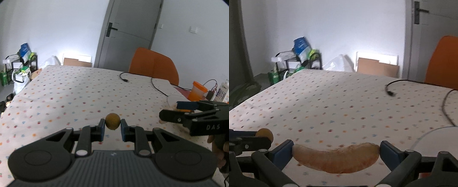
### please estimate depth for the spot at pixel (241, 91)
Report lengths in metres.
2.18

### Tell me whether the spot at pixel (237, 9) is closer to the camera than the spot at pixel (440, 107). (Y/N)
N

### Estimate the distance from the camera to the spot at pixel (314, 24). Report lengths in metres.
1.83

### Let me know the depth of the spot at pixel (248, 159). Report lengths in metres.
0.07

